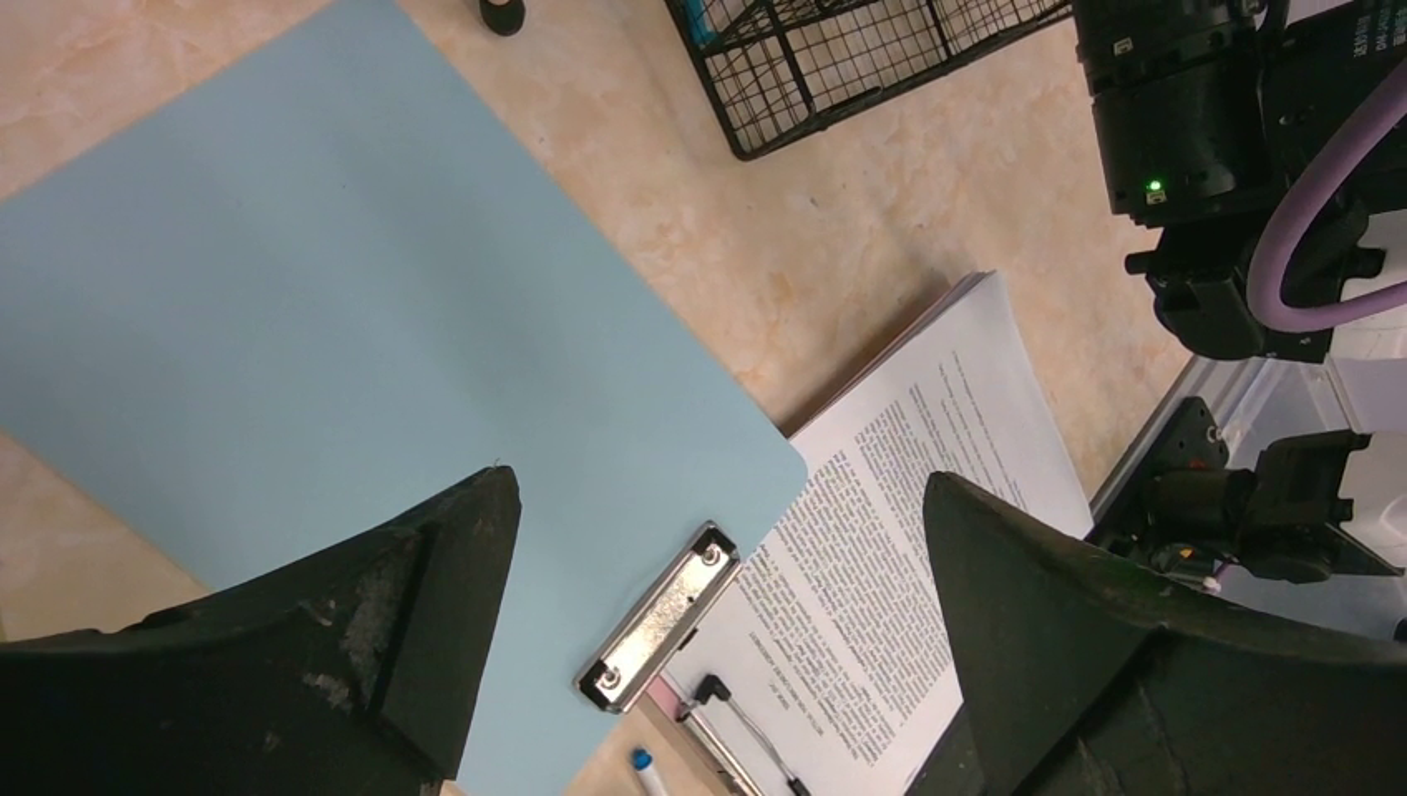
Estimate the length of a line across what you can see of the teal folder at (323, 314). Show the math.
True size ≈ 27.8 cm
Edge pixels: (106, 142), (653, 576)
Size in the image = sqrt((653 - 106)^2 + (576 - 142)^2) = 698 px
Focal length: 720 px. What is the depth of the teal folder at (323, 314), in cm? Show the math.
Distance = focal length * true size / size in the image = 720 * 27.8 / 698 = 28.7 cm
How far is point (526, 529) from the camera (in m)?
0.322
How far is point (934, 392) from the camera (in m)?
0.428
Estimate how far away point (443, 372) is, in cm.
31.4
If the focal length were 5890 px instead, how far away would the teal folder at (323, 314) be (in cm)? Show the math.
Distance = focal length * true size / size in the image = 5890 * 27.8 / 698 = 234.6 cm
